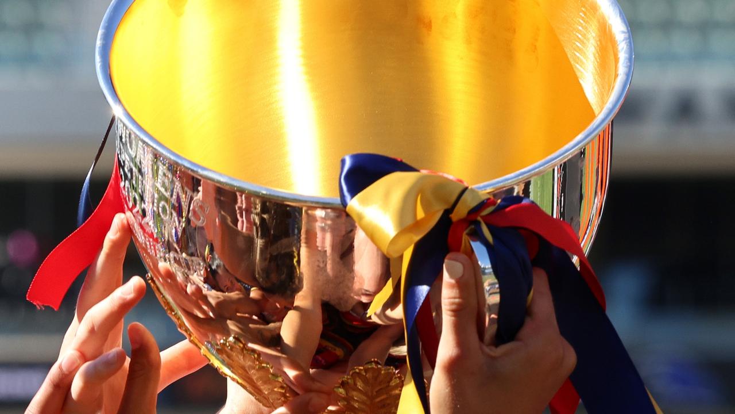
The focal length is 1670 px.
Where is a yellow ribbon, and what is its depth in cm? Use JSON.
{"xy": [404, 227], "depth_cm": 95.9}
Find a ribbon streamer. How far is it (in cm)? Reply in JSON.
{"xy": [77, 241], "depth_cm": 126.9}
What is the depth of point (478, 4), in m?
1.297
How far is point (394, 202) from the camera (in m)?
0.965
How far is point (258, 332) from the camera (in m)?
1.076
